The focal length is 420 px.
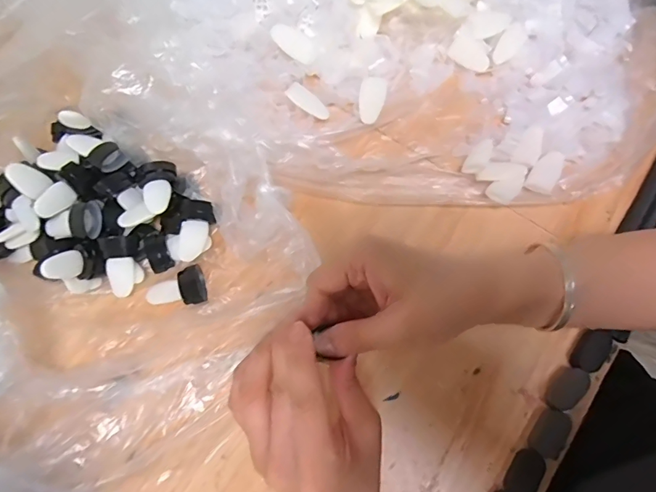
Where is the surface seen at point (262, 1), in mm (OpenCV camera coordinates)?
(-65, -245, 427)

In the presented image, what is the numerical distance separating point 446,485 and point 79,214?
37.6 cm

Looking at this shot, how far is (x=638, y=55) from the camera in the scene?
384 millimetres

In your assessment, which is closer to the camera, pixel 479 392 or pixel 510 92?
pixel 479 392

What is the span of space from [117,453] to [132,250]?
166mm

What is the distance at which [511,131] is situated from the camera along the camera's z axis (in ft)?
1.283

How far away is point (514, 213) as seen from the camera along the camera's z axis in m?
0.380

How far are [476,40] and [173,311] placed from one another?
0.383m

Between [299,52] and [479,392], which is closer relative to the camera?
[479,392]

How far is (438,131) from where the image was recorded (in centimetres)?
40.2

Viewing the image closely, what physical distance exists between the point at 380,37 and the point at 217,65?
0.534 ft

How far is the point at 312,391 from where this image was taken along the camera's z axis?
22.1 centimetres

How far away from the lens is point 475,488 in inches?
12.66

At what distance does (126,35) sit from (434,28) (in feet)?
0.892

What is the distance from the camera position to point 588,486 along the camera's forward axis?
11.86 inches

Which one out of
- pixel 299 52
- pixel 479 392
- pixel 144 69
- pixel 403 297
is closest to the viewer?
pixel 403 297

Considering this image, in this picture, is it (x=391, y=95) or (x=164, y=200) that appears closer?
(x=164, y=200)

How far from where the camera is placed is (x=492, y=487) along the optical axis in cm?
32.0

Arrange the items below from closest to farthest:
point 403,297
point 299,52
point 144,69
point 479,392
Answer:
point 403,297 < point 479,392 < point 144,69 < point 299,52

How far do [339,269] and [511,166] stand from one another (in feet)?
0.737

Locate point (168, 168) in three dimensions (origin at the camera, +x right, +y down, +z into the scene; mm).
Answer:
(-143, -70, 389)

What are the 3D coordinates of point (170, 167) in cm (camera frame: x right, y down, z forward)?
(-14.1, -7.1, 39.0)

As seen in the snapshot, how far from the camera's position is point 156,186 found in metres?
0.377
